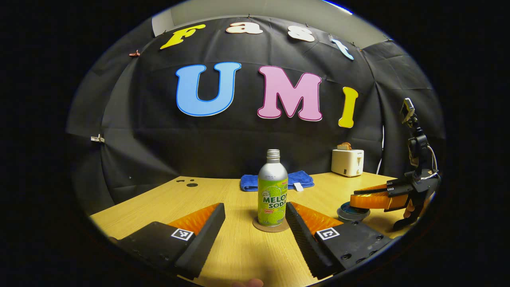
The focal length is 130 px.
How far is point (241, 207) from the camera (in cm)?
33.8
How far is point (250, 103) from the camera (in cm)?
55.2
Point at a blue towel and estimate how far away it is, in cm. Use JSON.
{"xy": [298, 176], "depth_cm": 57.7}
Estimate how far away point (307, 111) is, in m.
0.59
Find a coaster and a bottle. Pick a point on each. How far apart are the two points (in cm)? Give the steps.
Coaster: pixel (282, 227), depth ~ 22.6 cm
Bottle: pixel (273, 176), depth ~ 22.7 cm
Difference in the image plane ~ 14.5 cm
Depth difference = 22.7 - 22.6 = 0.1 cm
Total distance = sqrt(difference in the image plane**2 + depth difference**2) = sqrt(14.5**2 + 0.1**2) = 14.5 cm
